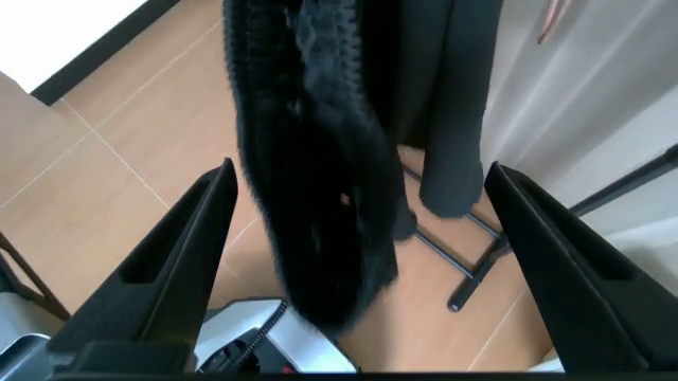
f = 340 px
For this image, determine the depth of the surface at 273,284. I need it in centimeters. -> Roughly 117.3 centimeters.
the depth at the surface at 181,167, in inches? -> Roughly 52.4 inches from the viewpoint.
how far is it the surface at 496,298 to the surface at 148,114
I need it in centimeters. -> About 149.8 centimeters.
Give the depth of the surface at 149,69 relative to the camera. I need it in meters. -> 1.534 meters, roughly.
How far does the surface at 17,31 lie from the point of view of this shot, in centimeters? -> The surface at 17,31 sits about 124.1 centimeters away.
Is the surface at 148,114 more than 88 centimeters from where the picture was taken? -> Yes.
